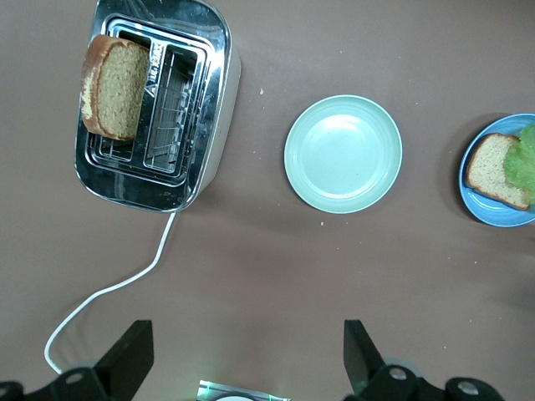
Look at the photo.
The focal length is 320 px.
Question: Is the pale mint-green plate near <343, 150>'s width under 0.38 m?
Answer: Yes.

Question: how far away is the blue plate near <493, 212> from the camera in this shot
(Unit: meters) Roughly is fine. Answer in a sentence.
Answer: The blue plate near <493, 212> sits 0.59 m from the camera.

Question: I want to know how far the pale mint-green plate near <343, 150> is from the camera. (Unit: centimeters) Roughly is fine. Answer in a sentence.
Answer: From the viewpoint of this photo, the pale mint-green plate near <343, 150> is 56 cm away.

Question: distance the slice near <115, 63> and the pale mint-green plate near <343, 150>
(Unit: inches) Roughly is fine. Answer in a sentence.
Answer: The pale mint-green plate near <343, 150> lies at a distance from the slice near <115, 63> of about 15 in.

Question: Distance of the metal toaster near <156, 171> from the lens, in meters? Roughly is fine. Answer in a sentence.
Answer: The z-distance from the camera to the metal toaster near <156, 171> is 0.39 m.

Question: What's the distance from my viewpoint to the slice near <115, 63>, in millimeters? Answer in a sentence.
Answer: The slice near <115, 63> has a depth from the camera of 330 mm.

